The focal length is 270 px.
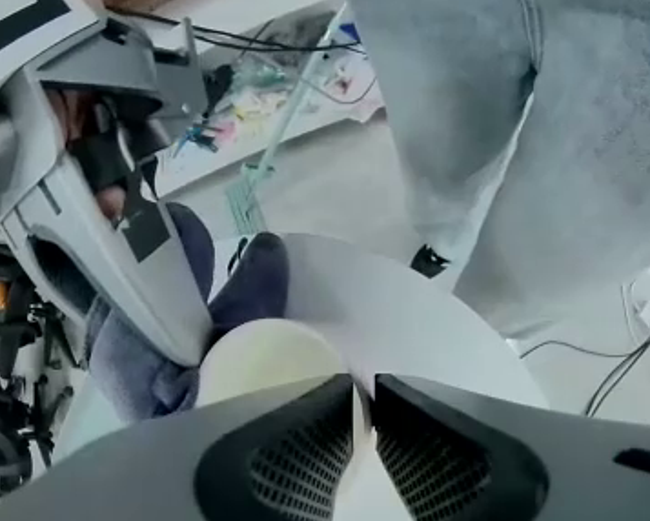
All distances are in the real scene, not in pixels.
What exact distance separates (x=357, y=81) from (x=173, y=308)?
1.035 metres

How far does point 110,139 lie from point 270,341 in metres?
0.116

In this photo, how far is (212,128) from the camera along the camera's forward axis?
3.295 feet

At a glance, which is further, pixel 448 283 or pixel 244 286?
pixel 448 283

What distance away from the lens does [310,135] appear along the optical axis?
1069 millimetres

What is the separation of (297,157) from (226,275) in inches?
36.95

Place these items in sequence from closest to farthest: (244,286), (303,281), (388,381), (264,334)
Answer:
(388,381) < (264,334) < (244,286) < (303,281)

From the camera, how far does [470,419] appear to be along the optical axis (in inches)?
2.54

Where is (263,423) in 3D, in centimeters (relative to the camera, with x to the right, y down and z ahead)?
(-1.8, 4.5, 7.0)

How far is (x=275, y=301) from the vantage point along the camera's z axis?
170 millimetres

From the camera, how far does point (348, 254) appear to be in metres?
0.200

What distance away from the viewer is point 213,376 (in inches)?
5.24

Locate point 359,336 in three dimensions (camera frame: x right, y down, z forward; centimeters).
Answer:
(2.3, 5.2, 18.3)

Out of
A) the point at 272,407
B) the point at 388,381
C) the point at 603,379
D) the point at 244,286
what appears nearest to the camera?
the point at 272,407

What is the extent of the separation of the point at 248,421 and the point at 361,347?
120 mm

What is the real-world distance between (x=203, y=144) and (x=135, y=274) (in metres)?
1.104

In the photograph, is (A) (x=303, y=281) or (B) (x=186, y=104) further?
(A) (x=303, y=281)

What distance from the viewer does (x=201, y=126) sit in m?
1.017

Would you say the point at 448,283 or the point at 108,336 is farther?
the point at 448,283

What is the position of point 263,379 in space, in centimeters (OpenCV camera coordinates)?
(-3.3, 6.2, 13.9)

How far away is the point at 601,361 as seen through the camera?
59.2cm

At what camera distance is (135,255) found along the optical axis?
8.9 centimetres

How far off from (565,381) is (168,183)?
1.597 metres
